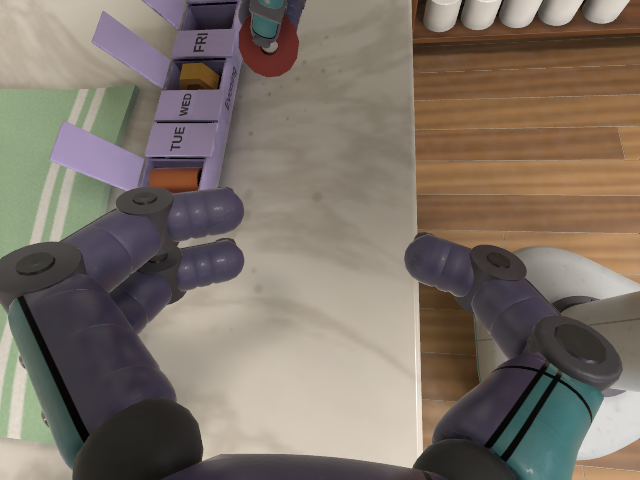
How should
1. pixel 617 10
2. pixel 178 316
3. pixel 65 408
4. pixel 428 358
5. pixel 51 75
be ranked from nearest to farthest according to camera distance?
pixel 65 408 → pixel 178 316 → pixel 51 75 → pixel 428 358 → pixel 617 10

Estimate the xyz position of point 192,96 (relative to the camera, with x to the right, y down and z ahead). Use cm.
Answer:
(-9.0, -10.1, 24.5)

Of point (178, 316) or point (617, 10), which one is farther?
point (617, 10)

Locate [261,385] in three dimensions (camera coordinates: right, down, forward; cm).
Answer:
(-3.5, 8.6, 20.6)

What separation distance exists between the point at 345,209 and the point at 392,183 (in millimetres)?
37

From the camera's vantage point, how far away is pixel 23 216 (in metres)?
0.257

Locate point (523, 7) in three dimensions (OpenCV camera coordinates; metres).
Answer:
(0.605, -0.691, 1.029)

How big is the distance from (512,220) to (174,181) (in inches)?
40.86

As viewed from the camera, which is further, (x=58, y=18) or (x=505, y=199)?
(x=505, y=199)

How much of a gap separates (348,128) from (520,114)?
1.131 m

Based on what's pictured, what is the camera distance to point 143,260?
66 mm

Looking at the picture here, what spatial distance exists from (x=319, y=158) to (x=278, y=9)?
5.00 inches

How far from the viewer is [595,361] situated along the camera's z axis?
5.6 centimetres

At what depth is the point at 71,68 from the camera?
1.003 ft

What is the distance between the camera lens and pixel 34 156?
0.274m

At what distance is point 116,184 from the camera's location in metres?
0.218

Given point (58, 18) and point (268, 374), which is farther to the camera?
point (58, 18)

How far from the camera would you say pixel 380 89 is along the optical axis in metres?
0.261

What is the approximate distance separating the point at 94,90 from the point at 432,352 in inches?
36.37

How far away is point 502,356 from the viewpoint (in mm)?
686

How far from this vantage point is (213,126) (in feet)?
0.771

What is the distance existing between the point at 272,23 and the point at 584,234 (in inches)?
45.55

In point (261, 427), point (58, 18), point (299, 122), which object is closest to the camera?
point (261, 427)
